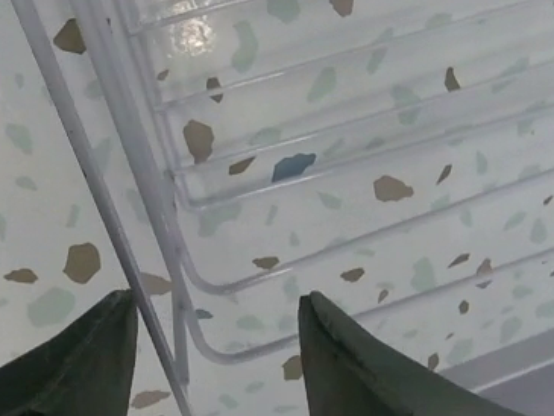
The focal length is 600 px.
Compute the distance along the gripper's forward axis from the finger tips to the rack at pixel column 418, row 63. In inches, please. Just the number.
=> 5.1
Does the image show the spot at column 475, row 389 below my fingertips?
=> yes
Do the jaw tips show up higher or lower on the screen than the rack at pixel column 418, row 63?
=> lower
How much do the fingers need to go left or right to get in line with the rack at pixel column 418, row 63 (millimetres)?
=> right 84
